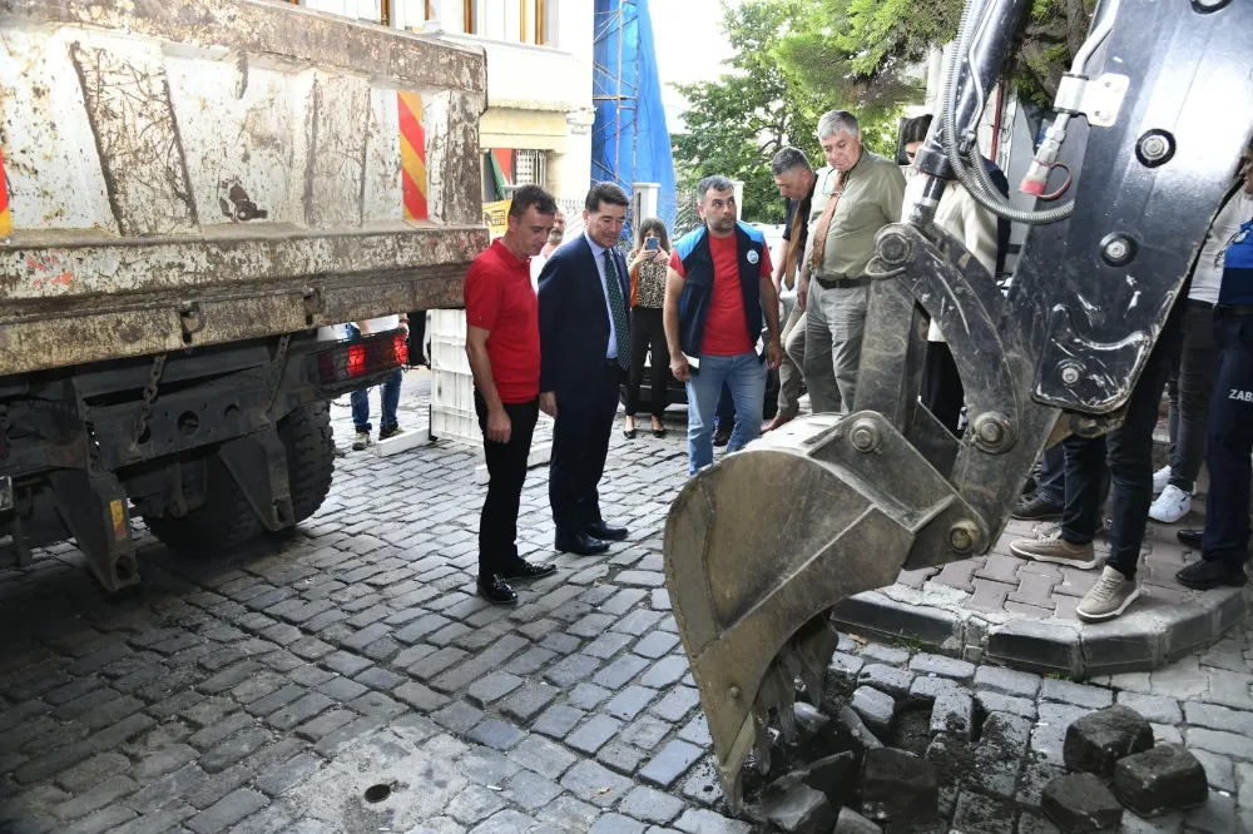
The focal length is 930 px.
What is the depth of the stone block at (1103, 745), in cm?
320.1
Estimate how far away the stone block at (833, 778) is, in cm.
310.7
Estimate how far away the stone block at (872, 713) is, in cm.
352.3
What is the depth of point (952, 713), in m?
3.498
